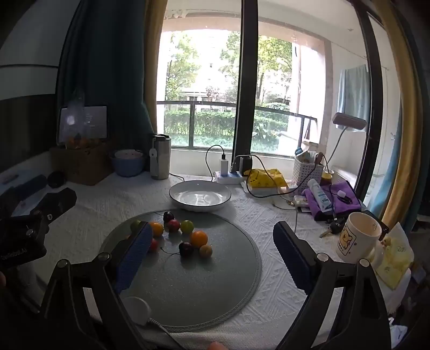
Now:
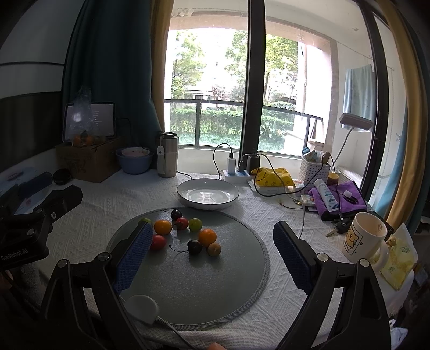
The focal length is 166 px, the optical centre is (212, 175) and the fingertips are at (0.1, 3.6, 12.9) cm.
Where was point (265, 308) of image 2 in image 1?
[258, 310]
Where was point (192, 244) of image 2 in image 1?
[184, 246]
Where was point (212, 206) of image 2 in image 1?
[204, 207]
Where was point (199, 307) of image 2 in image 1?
[190, 309]
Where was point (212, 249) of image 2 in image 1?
[203, 251]
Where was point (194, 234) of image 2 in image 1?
[186, 236]
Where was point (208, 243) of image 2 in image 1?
[199, 245]
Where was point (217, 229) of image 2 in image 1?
[208, 231]
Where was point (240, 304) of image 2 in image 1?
[232, 305]
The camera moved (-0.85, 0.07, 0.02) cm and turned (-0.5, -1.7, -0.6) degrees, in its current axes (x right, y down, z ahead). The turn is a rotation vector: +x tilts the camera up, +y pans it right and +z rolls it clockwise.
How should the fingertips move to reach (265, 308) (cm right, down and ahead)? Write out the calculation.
Same point in image 1: (258, 310)
Lens distortion: too large to triangulate
Estimated depth ~ 17.4 cm
Right of the camera ~ 7.8 cm
Down from the camera ~ 19.4 cm
Offset = (right, down, depth) - fingertips = (7.8, 19.4, 17.4) - (0.1, 3.6, 12.9) = (7.7, 15.8, 4.5) cm
Between the fingers? no
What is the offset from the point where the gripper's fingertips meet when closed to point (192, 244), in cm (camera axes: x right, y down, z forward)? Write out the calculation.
Same point in image 1: (184, 246)
Lens distortion: small
Without the rotation = (184, 246) rotated by (0.5, 1.7, 0.6) degrees = (188, 244)
Parallax in x = 188 - 192 = -4 px, too small to triangulate
Estimated depth ~ 27.4 cm
Right of the camera ~ -3.5 cm
Down from the camera ~ 12.1 cm
Offset = (right, down, depth) - fingertips = (-3.5, 12.1, 27.4) - (0.1, 3.6, 12.9) = (-3.6, 8.5, 14.5) cm
Between the fingers? no
